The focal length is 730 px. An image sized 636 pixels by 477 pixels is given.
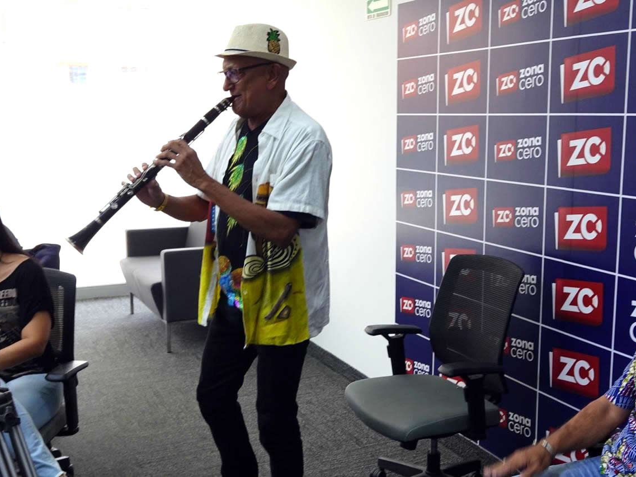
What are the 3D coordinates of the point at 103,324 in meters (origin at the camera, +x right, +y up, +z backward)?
(-1.60, -0.64, -5.44)

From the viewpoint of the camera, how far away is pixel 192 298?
15.8ft

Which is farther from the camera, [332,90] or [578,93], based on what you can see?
[332,90]

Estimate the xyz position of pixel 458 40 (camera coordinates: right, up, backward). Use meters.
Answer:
(0.59, 0.84, -3.06)

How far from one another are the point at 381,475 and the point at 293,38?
9.71ft

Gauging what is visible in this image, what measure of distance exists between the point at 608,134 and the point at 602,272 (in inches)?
17.9

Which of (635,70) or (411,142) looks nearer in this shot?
(635,70)

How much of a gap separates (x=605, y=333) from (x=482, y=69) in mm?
1162

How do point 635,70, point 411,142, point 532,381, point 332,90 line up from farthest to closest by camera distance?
point 332,90, point 411,142, point 532,381, point 635,70

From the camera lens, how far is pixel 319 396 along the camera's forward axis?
155 inches

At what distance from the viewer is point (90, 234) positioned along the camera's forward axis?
236 cm

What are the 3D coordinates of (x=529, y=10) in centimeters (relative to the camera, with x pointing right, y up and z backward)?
(78, 84, -266)

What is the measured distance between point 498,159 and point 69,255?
14.0ft

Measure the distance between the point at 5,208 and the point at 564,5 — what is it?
470 centimetres

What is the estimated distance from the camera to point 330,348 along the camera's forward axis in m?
4.47

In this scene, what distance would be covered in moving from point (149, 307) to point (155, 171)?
2962 millimetres

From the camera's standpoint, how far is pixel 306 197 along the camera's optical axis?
215 centimetres

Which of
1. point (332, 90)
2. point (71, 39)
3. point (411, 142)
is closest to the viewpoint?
point (411, 142)

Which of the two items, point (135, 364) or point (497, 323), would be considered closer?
point (497, 323)

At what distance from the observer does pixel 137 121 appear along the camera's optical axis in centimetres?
614

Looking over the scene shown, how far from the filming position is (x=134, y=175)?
2.41 m

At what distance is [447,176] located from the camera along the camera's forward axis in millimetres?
3186

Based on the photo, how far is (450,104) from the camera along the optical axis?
123 inches
